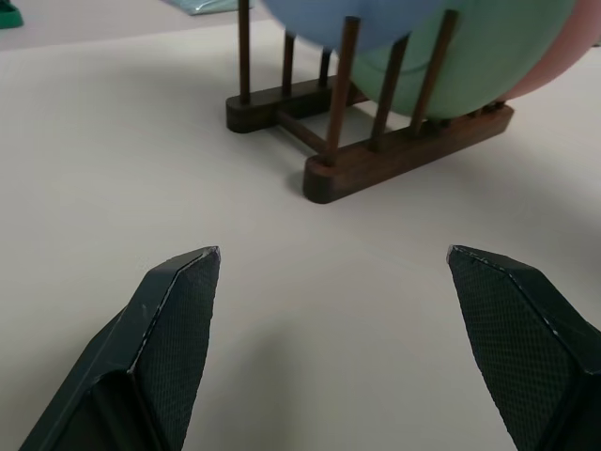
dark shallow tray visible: No.
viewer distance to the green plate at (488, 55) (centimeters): 20.7
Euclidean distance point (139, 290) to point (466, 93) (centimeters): 22.7
